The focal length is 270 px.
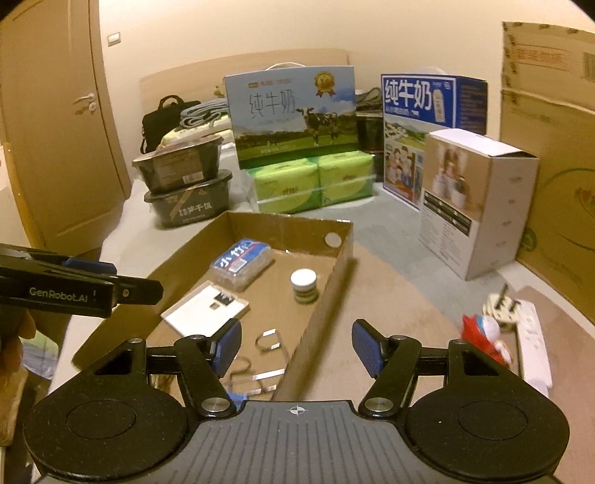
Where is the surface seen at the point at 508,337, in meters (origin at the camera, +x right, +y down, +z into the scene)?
(0.254, 0.096, 0.252)

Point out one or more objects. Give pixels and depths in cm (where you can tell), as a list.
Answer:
- door (55, 130)
- blue-labelled plastic box (242, 260): 38.2 cm
- white power strip (532, 343)
- flat white card holder (206, 311): 34.3 cm
- shallow cardboard tray (334, 275): 31.1 cm
- small white-capped jar (304, 286): 32.8 cm

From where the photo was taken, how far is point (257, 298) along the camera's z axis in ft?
1.183

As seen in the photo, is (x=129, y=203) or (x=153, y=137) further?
(x=153, y=137)

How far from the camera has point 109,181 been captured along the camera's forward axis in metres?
1.420

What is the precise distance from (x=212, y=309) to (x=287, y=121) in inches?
15.45

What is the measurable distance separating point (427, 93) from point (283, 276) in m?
0.401

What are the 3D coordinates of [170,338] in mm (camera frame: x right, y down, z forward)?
(-156, 101, 309)

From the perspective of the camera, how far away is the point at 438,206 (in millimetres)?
369

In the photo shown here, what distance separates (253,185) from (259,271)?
0.193 metres

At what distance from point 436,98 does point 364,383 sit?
44.6 centimetres

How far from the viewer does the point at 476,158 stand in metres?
0.267

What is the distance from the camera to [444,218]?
360 millimetres

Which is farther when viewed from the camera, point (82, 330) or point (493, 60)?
point (493, 60)

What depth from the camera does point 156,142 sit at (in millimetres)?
1285

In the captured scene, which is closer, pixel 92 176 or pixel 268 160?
pixel 268 160

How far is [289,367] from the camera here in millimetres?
202

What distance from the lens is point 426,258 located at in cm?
39.9
